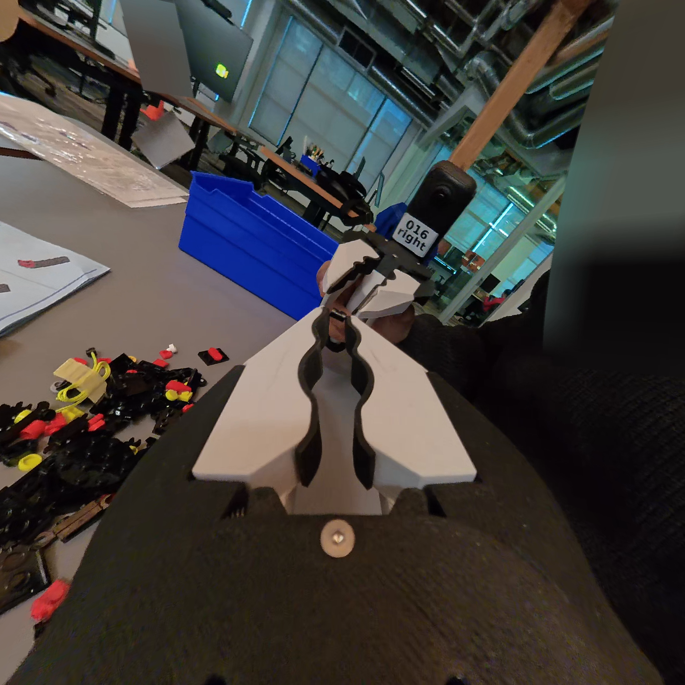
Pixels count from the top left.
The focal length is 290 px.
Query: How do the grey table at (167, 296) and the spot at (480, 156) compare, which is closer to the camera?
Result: The closer one is the grey table at (167, 296).
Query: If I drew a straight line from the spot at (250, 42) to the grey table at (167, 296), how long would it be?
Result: About 6.31 metres apart.
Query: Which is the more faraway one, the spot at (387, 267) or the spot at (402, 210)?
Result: The spot at (402, 210) sits farther back.
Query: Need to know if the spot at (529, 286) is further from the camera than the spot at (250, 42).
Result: Nope.
